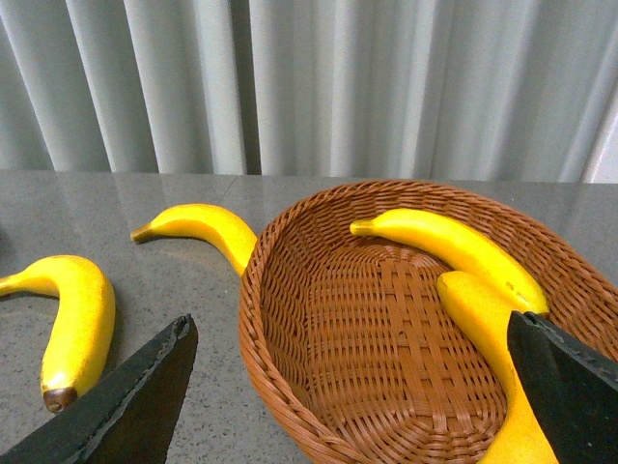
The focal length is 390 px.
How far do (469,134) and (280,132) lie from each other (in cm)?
30.5

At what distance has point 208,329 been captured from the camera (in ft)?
1.049

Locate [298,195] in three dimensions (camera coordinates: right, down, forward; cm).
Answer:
(-1.6, -6.0, 56.5)

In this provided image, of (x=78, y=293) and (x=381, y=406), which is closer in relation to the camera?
(x=381, y=406)

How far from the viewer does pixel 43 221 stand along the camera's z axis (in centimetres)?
49.1

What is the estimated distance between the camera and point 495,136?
602 mm

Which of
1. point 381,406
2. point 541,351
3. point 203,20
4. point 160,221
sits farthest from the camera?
point 203,20

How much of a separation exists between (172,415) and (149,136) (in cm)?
64.8

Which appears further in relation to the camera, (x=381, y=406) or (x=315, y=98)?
(x=315, y=98)

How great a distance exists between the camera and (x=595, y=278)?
0.273 m

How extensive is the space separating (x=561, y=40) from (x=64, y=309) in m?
0.684

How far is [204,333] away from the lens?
315 millimetres

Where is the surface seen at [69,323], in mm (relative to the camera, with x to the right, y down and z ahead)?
(-173, 62, 274)

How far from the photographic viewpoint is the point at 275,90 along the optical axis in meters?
0.578

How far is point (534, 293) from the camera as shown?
280 mm

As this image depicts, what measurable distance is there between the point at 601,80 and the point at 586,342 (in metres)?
0.466

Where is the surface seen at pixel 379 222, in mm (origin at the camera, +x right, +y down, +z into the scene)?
(72, -14, 393)

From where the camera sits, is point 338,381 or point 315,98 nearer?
point 338,381

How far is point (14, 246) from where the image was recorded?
437 mm

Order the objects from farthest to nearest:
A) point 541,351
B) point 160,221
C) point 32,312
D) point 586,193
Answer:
point 586,193 > point 160,221 > point 32,312 > point 541,351

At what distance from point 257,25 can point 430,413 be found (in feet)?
1.679

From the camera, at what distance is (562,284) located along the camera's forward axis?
29.3 centimetres

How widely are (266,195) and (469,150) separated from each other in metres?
0.343
